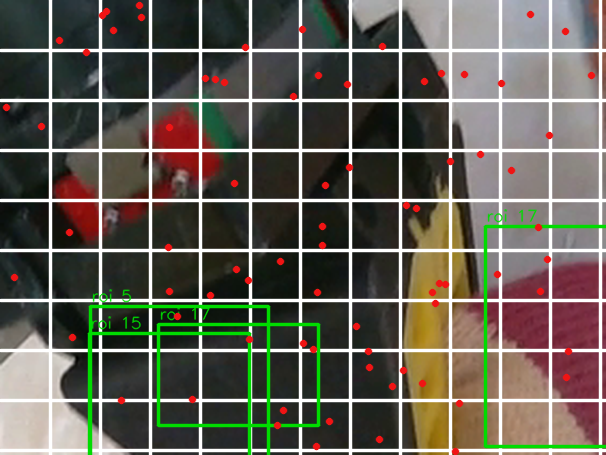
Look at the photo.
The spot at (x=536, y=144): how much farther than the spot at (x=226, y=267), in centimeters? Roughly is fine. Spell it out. eleven centimetres
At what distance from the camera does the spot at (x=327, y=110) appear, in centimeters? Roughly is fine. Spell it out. ten centimetres
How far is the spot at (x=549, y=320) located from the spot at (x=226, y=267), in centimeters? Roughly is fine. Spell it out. eight centimetres
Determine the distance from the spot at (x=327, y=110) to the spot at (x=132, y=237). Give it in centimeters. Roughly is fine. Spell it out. three centimetres
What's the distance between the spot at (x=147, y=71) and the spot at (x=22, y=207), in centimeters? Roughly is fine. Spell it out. two centimetres
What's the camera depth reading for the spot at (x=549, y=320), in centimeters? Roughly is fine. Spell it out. fourteen centimetres
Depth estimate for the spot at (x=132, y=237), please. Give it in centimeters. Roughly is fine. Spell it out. nine centimetres
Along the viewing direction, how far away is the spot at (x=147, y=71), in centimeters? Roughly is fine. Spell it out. nine centimetres
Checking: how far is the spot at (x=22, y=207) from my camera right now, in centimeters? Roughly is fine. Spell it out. nine centimetres
